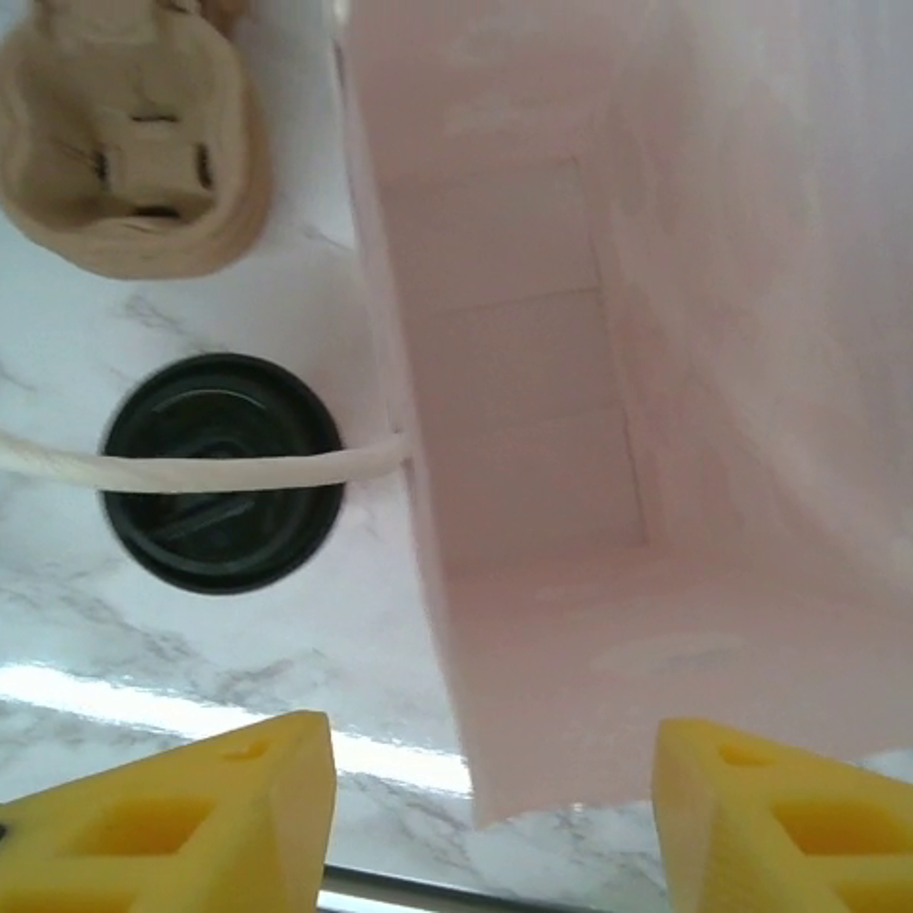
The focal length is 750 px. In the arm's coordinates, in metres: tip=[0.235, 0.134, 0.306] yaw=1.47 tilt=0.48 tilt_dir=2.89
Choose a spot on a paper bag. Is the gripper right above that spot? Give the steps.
Paper bag: pixel (636, 371)
Spot straight below the gripper: (454, 560)
Gap right in the picture ≈ 0.086 m
Gap up in the picture ≈ 0.092 m
Picture right, in the arm's axes = (cos(yaw), sin(yaw)) = (cos(1.47), sin(1.47)) = (0.101, 0.995)
Picture up, in the arm's axes = (-sin(yaw), cos(yaw)) = (-0.995, 0.101)
Move = gap right × picture right + gap up × picture up = 0.086 × (0.101, 0.995) + 0.092 × (-0.995, 0.101) = (-0.083, 0.095) m
Target = tip + move = (0.235, 0.134) + (-0.083, 0.095) = (0.152, 0.229) m
Distance to move = √((-0.083)² + 0.095²) = 0.126 m
Lined up (within 0.02 m)? 0.126 ≥ 0.02, so no
